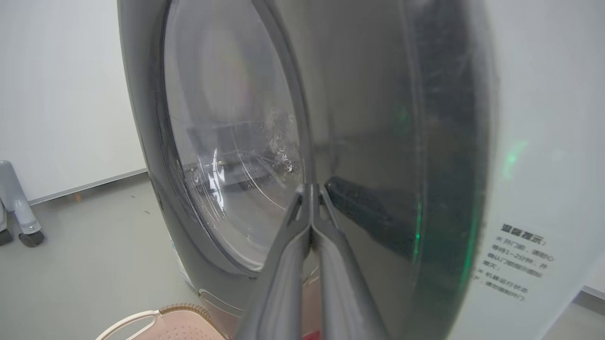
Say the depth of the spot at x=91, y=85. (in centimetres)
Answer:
91 cm.
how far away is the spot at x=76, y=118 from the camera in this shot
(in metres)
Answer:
0.91 m.
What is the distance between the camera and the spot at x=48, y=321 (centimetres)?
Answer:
52 cm.
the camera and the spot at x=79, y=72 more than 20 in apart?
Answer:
Yes.
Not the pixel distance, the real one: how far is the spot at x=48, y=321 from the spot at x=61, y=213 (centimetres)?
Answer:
59 cm.
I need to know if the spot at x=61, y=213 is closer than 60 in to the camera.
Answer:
Yes.
